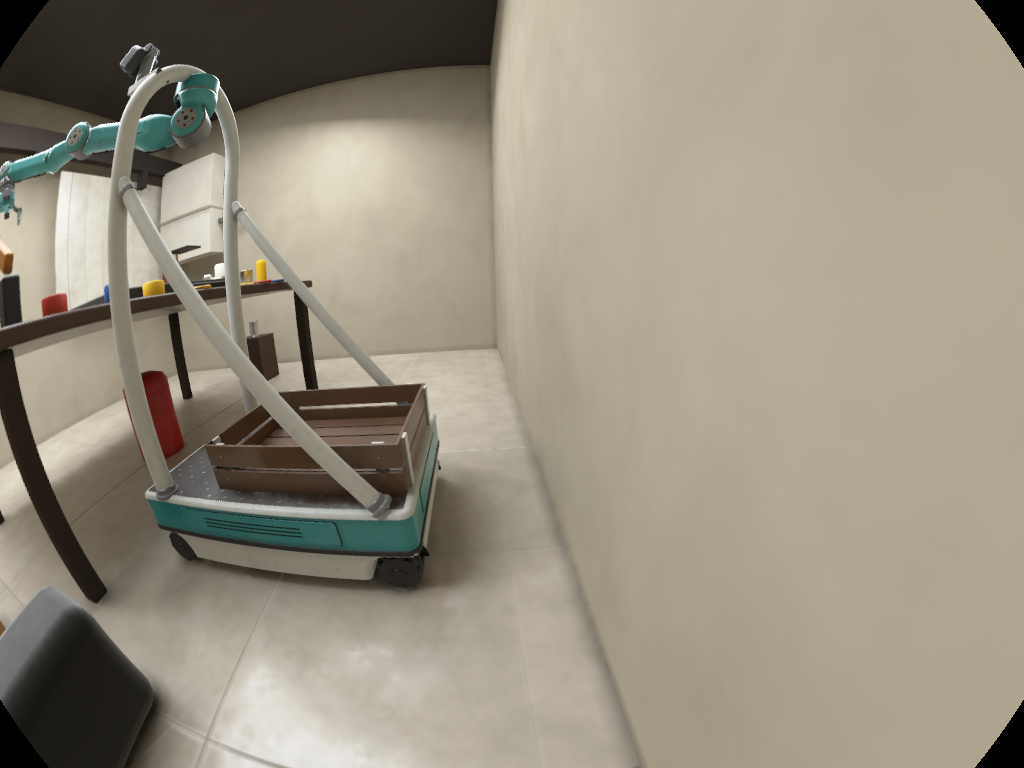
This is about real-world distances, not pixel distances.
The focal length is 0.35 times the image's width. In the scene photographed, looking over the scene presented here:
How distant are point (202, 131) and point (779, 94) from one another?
1292 mm

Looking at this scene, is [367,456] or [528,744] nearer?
[528,744]

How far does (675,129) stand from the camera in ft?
0.871

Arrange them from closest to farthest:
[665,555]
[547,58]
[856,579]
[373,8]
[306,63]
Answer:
[856,579] < [665,555] < [547,58] < [373,8] < [306,63]

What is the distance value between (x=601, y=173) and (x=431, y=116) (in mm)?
3299

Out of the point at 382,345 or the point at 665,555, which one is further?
the point at 382,345

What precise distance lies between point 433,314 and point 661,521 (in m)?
3.172

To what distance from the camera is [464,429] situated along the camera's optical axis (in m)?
1.638

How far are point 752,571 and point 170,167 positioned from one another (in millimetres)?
5027

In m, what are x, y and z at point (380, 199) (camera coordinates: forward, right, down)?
(2.930, -1.227, -1.721)

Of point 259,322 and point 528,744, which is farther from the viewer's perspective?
point 259,322

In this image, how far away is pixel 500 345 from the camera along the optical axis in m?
3.000

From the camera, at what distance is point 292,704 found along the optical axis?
1.272 feet

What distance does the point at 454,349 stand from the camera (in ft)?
11.206

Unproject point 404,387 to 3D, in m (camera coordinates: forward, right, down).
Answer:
(1.077, -0.329, 0.011)

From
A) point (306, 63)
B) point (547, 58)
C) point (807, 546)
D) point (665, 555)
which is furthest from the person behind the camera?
point (306, 63)

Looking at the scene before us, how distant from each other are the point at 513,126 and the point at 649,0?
138.8cm

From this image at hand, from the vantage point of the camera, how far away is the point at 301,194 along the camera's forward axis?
2.800 metres

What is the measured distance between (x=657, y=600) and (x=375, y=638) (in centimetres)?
57.2

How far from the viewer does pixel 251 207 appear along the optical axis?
2.745m

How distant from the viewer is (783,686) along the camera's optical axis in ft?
0.461

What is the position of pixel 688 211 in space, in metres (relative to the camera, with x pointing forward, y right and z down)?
(0.279, 0.162, -0.158)

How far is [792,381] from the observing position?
0.601 feet
